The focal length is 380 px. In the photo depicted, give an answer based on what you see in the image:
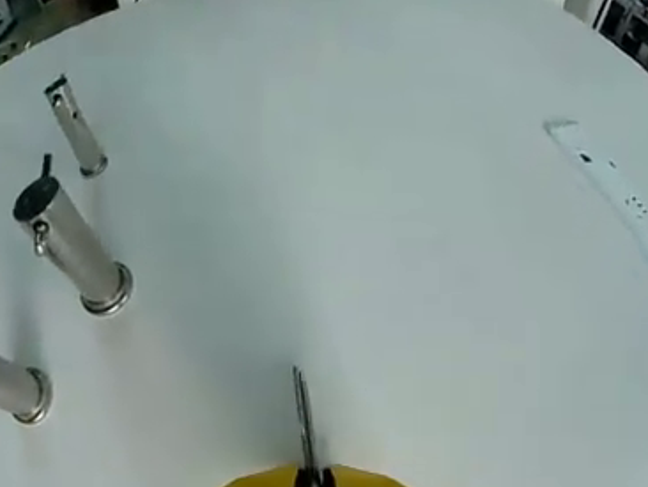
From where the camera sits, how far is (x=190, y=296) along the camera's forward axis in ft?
0.508

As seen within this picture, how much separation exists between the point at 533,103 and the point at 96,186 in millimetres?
346

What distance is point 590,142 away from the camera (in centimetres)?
26.4

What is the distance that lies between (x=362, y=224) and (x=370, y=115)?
94mm

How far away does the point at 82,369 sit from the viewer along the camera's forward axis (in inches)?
5.15

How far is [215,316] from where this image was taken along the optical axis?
151 mm

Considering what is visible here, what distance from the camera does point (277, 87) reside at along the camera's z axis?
0.252 m

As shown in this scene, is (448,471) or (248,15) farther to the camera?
(248,15)

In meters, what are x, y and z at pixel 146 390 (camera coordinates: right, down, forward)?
(-0.071, 0.057, 0.129)

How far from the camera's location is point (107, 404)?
0.406 feet

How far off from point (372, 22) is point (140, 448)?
409 mm

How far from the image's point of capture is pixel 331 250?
173mm

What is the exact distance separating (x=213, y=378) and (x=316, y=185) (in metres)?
0.111

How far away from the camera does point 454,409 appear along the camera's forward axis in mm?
134

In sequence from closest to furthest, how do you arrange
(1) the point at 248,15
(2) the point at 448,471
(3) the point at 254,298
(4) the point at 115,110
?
(2) the point at 448,471 → (3) the point at 254,298 → (4) the point at 115,110 → (1) the point at 248,15

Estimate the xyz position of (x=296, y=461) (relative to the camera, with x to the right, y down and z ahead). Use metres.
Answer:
(-0.009, 0.079, 0.119)

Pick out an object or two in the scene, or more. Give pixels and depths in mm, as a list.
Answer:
- loose cotter pin (305, 409): 129 mm

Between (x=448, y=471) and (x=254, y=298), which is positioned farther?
(x=254, y=298)
